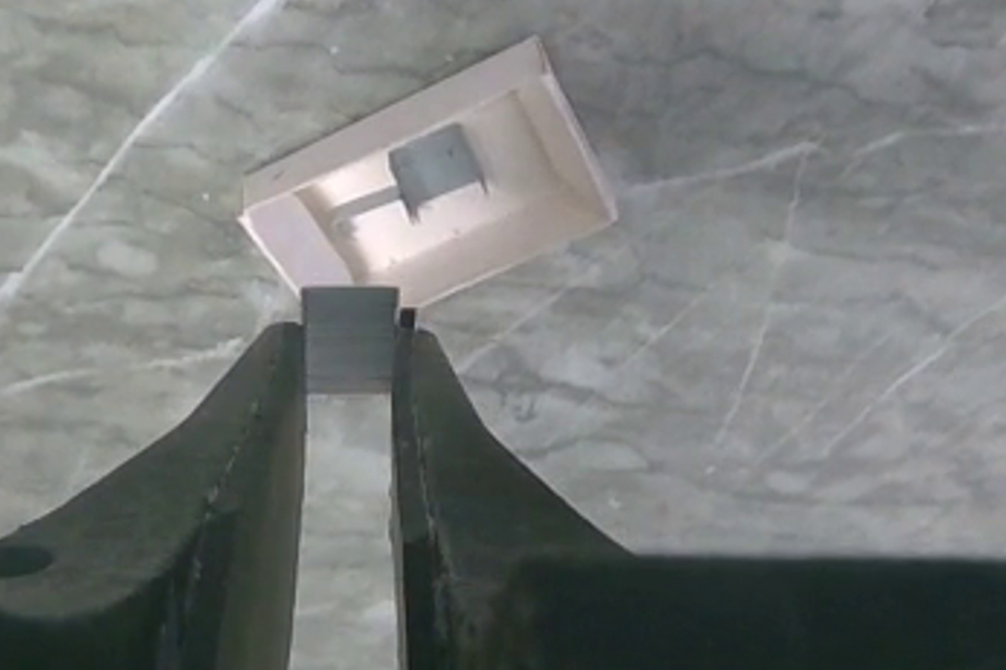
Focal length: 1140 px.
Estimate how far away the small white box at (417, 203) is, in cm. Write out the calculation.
Actual size ≈ 5.6 cm
Edges: (280, 268), (579, 127)
Size in the image = sqrt((579 - 280)^2 + (268 - 127)^2) = 331 px
Distance from the camera = focal length * actual size / size in the image = 1140 * 5.6 / 331 = 19.3 cm
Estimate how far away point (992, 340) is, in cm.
21.8
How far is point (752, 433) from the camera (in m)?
0.228
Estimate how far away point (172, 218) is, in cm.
19.3
